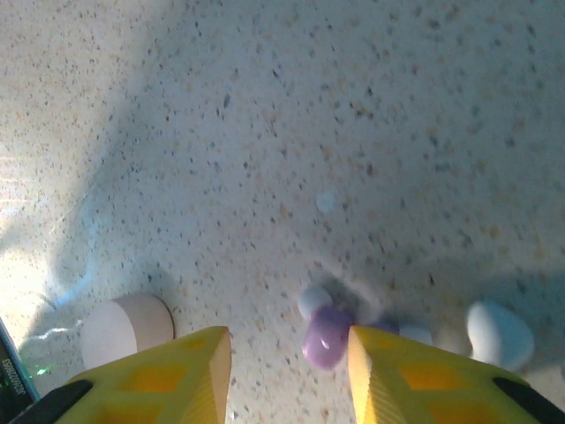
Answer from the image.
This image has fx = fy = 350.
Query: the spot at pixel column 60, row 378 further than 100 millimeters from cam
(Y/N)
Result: Y
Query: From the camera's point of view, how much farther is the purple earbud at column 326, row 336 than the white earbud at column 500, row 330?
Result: 25 millimeters
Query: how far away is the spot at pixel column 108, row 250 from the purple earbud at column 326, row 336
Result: 161 millimeters
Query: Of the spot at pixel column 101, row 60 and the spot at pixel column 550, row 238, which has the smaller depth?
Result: the spot at pixel column 550, row 238
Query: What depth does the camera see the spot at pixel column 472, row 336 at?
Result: 90 millimeters
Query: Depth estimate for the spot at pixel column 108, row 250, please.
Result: 213 millimeters
